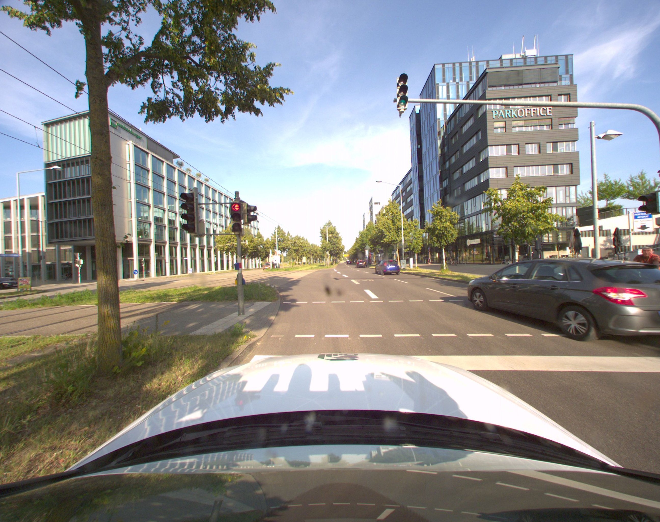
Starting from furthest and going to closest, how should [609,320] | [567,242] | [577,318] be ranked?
[567,242] > [577,318] > [609,320]

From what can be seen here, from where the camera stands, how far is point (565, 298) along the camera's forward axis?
4628mm

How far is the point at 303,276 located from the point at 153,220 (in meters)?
43.4

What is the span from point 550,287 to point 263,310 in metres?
7.13

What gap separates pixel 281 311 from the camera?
7.54 metres

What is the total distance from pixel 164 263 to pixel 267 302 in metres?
60.5

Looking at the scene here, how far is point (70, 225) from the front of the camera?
4411 cm

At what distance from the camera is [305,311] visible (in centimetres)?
750

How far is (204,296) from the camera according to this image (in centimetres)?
1019

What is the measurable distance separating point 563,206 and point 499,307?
41573mm

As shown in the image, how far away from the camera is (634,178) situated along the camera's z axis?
139ft

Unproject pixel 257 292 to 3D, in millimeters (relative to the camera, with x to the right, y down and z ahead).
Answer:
(-3189, 1355, 10198)

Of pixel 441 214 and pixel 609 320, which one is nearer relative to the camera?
pixel 609 320

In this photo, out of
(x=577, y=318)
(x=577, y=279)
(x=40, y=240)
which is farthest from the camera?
(x=40, y=240)

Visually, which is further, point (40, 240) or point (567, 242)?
point (40, 240)

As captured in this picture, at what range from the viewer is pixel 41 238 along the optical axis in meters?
51.0

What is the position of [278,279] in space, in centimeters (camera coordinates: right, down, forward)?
(-444, 158, 1941)

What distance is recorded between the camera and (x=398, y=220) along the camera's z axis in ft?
127

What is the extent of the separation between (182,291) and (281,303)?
24.4ft

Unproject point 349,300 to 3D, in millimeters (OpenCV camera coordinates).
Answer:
(547, 1493, 9175)

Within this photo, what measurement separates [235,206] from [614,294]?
8.03 metres

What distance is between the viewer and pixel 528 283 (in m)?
5.48

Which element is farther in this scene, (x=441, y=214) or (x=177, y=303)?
(x=441, y=214)
